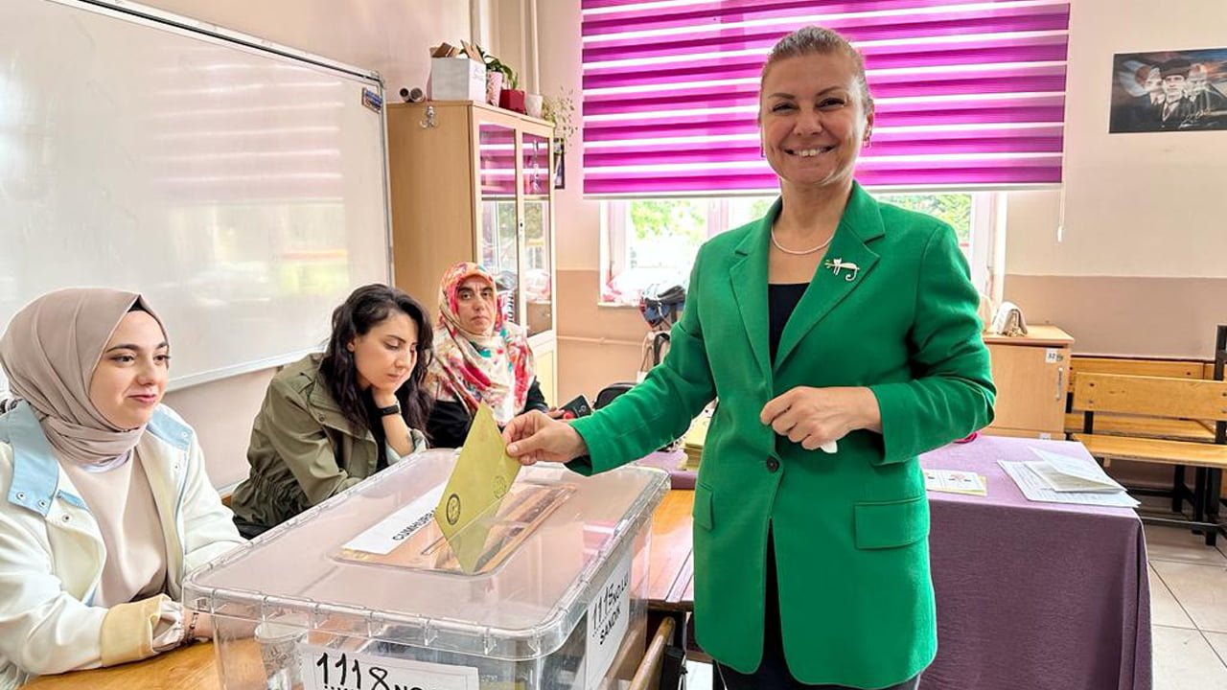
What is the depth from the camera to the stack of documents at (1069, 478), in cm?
201.0
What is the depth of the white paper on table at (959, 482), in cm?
204.3
